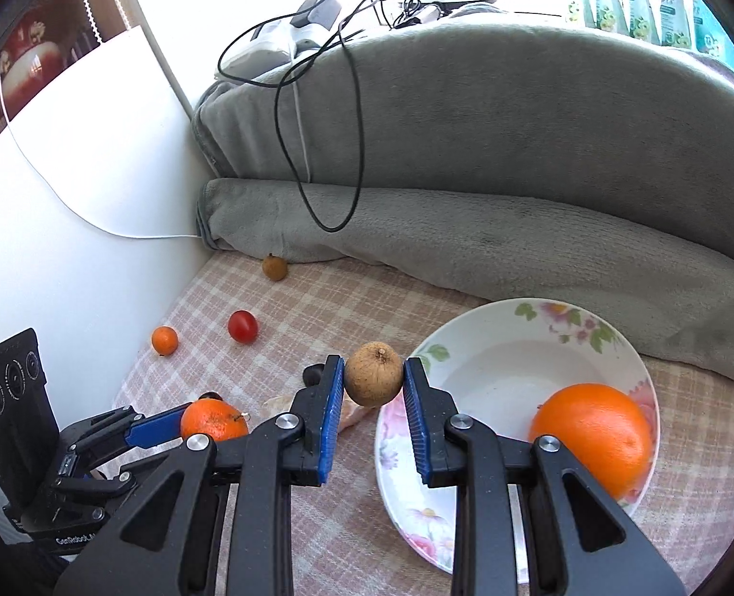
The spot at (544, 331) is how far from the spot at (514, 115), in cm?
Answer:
They're about 14.2cm apart.
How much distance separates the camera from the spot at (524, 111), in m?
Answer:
About 0.137m from the camera.
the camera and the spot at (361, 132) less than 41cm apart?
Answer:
Yes.
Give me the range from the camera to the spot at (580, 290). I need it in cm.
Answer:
Maybe 16.6cm.
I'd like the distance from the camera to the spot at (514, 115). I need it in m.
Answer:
It's roughly 0.143m from the lens.
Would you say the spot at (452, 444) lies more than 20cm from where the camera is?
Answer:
No.
